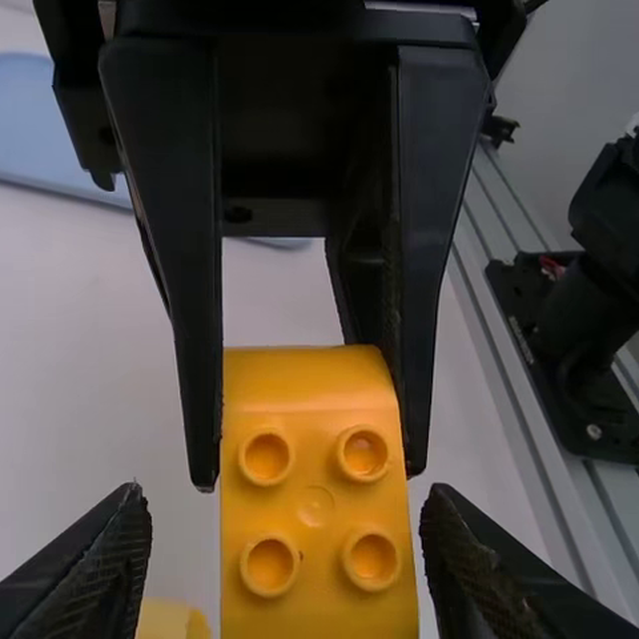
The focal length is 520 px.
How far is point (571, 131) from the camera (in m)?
0.772
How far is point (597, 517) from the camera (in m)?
0.332
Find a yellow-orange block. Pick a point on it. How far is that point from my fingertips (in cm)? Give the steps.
Where the fingertips would meet: at (283, 513), depth ≈ 9.5 cm
Yellow-orange block: at (314, 499), depth ≈ 8.3 cm
Forward = object depth - fingertip depth = 8.3 - 9.5 = -1.2 cm
Right of the fingertips ≈ 0.5 cm
Down from the fingertips ≈ -0.6 cm
Straight-line distance = √(forward² + right² + down²) = √((-1.2)² + 0.5² + (-0.6)²) = 1.4 cm
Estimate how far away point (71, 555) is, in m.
0.066
